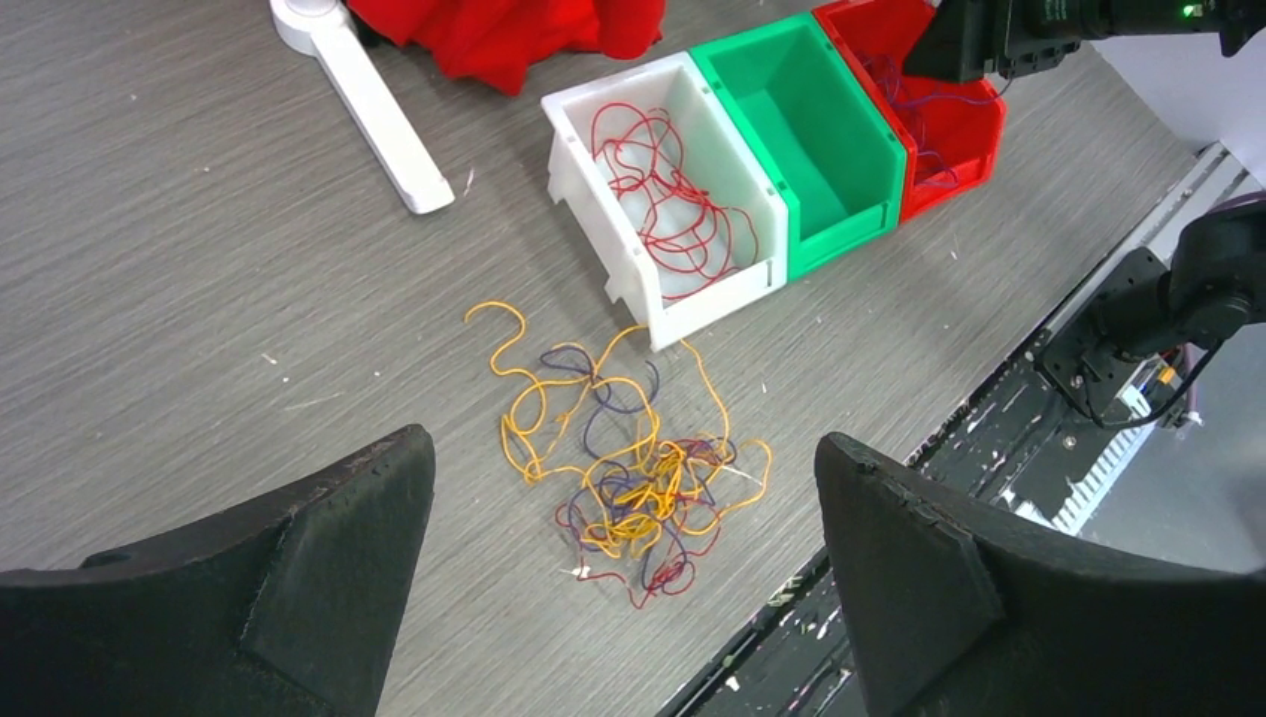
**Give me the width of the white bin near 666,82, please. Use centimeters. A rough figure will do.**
roughly 13 centimeters

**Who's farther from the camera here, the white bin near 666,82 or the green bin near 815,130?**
It would be the green bin.

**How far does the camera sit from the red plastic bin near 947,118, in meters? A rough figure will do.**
About 0.57 meters from the camera.

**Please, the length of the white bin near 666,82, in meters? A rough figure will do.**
0.19 meters or so.

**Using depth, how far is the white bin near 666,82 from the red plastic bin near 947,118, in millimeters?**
About 273 millimeters.

